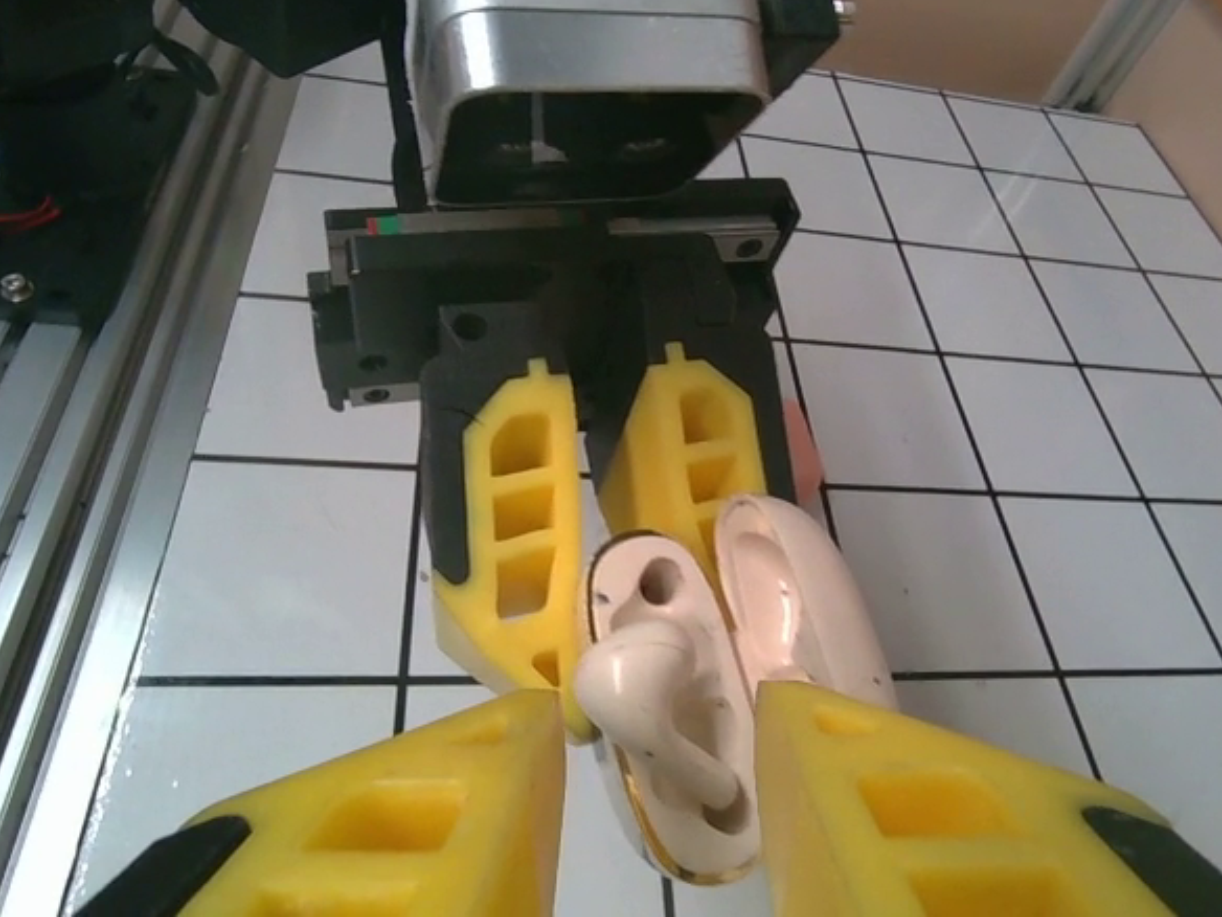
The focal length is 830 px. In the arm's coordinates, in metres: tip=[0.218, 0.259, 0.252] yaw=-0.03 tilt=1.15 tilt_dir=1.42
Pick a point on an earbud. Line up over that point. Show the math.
Earbud: at (645, 694)
Spot straight below the gripper: (619, 776)
Gap right in the image ~ 0.002 m
Gap up in the image ~ 0.009 m
Image right, in the arm's axes = (cos(yaw), sin(yaw)) = (cos(-0.03), sin(-0.03)) = (1.000, -0.030)
Image up, in the arm's axes = (-sin(yaw), cos(yaw)) = (0.030, 1.000)
Move = gap right * image right + gap up * image up = 0.002 * (1.000, -0.030) + 0.009 * (0.030, 1.000) = (0.002, 0.009) m
Target = tip + move = (0.218, 0.259) + (0.002, 0.009) = (0.220, 0.268) m
Distance to move = sqrt(0.002**2 + 0.009**2) = 0.009 m
Lined up before moving (within 0.02 m)? 0.009 < 0.02, so yes
